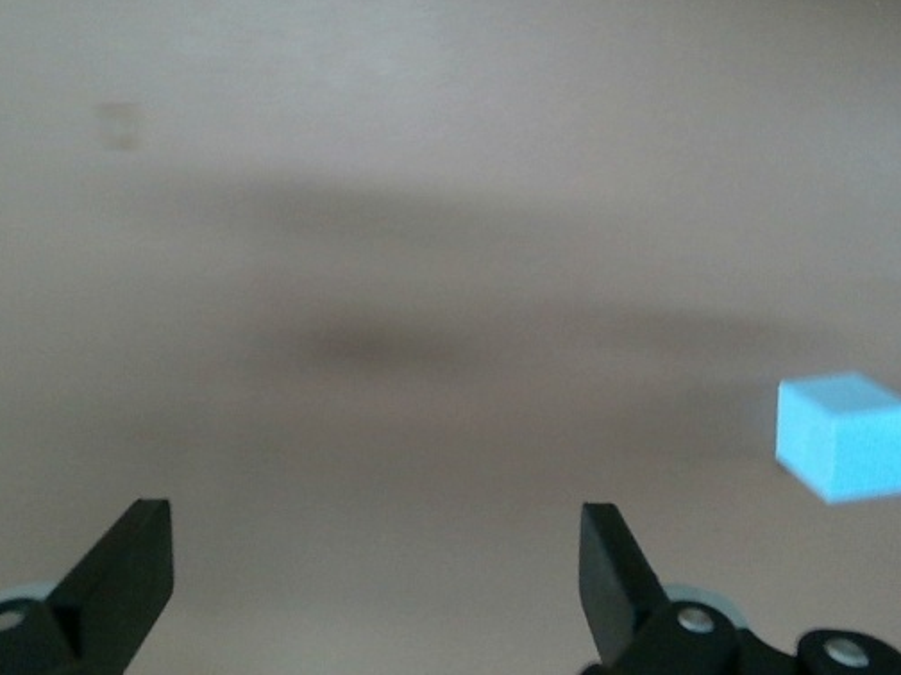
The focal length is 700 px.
Operator: After a 20 centimetres push forward along its pointing axis, is the end effector still shy of the sky-blue blue block at <848, 429>? Return a boolean.
Robot: True
Operator: Does the end effector need a leftward or rightward shift to align with the sky-blue blue block at <848, 429>?
Robot: Right
